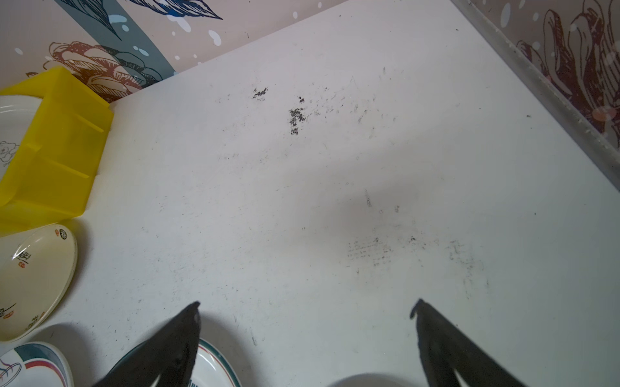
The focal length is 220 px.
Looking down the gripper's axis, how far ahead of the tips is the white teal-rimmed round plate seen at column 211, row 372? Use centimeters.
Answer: 5.8cm
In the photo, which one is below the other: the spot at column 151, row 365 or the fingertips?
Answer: the spot at column 151, row 365
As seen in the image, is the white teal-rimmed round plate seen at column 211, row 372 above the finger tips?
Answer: no
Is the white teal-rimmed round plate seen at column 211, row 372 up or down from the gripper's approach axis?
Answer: down
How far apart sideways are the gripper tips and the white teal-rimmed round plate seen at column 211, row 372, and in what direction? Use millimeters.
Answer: left: 97mm
